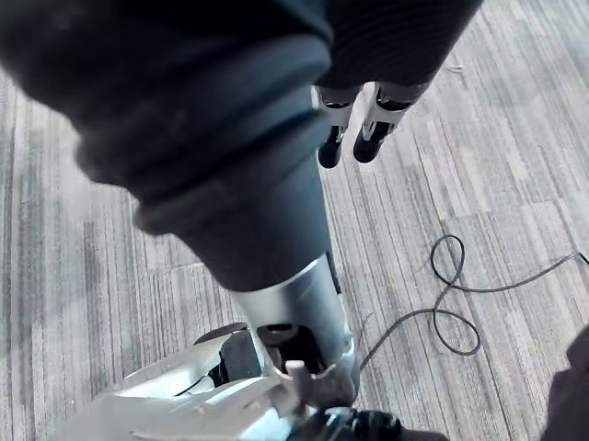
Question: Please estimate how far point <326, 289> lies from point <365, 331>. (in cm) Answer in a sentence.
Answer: My estimate is 51.9 cm.

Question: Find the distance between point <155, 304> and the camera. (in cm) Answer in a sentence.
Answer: The depth is 53.3 cm.

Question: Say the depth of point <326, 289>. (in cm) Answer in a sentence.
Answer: The depth is 8.4 cm.

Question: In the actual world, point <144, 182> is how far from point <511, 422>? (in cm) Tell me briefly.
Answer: Close to 74.8 cm.

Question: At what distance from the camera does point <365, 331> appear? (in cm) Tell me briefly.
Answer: Close to 54.9 cm.

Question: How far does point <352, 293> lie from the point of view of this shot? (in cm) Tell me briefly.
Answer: Maybe 56.9 cm.

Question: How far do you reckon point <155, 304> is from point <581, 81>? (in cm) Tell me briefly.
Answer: Roughly 125.2 cm.

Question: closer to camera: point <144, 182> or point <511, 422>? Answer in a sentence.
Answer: Point <144, 182> is the nearer one.

